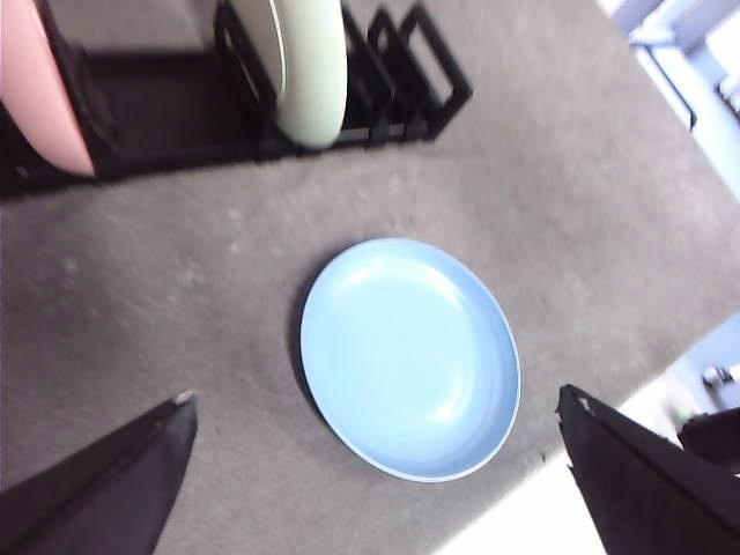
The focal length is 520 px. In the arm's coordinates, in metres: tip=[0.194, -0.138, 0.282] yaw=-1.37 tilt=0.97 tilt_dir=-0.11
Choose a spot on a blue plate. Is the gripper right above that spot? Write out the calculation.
Blue plate: pixel (411, 353)
Spot straight below the gripper: (211, 530)
Error right in the image ≈ 0.143 m
Error up in the image ≈ 0.139 m
Image right, in the arm's axes = (cos(yaw), sin(yaw)) = (cos(-1.37), sin(-1.37)) = (0.199, -0.980)
Image up, in the arm's axes = (-sin(yaw), cos(yaw)) = (0.980, 0.199)
Move = error right × image right + error up × image up = 0.143 × (0.199, -0.980) + 0.139 × (0.980, 0.199) = (0.165, -0.112) m
Goal = tip + move = (0.194, -0.138) + (0.165, -0.112) = (0.359, -0.250) m
Distance to move = √(0.165² + (-0.112)²) = 0.199 m
Lined up (within 0.02 m)? 0.199 ≥ 0.02, so no
